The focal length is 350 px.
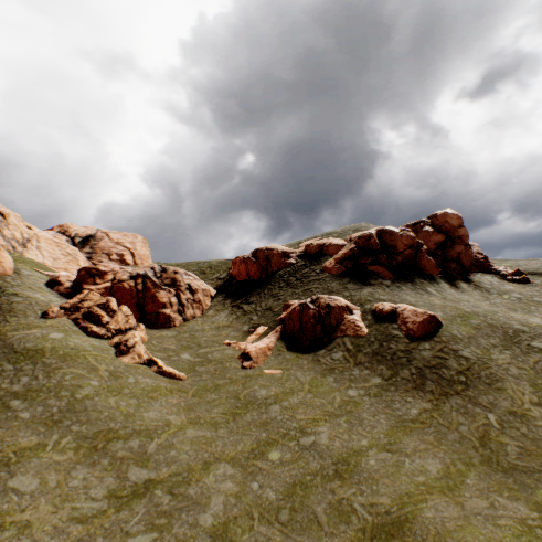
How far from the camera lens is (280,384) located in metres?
22.6

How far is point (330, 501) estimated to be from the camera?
13921 mm

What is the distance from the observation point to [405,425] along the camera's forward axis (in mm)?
17863

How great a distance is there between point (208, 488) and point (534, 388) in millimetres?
18338

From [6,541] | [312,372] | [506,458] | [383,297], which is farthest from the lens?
[383,297]

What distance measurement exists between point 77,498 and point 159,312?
19.5 metres

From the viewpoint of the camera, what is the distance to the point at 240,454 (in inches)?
660

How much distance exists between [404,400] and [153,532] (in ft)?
44.9

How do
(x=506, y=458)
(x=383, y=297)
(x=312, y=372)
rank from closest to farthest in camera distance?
(x=506, y=458), (x=312, y=372), (x=383, y=297)

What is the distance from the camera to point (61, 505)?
1364 cm

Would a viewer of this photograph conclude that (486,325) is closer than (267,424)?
No

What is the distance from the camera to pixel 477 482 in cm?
1416

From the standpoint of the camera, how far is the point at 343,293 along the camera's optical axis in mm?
30744

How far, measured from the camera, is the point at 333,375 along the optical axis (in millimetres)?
22796

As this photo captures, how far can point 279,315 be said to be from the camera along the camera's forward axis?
105 feet

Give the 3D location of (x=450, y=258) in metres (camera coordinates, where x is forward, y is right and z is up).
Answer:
(40.24, 21.41, 1.37)

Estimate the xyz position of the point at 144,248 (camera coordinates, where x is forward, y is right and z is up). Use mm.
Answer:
(68888, -23673, 4093)

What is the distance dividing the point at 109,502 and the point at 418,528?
11.5 meters

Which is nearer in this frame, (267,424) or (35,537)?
(35,537)

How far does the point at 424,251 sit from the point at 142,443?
29579 mm

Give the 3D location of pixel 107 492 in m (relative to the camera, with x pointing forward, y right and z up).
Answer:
(14.43, -6.29, -8.66)

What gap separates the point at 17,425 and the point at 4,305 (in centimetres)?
1275

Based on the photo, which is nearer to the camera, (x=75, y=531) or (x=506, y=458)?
(x=75, y=531)
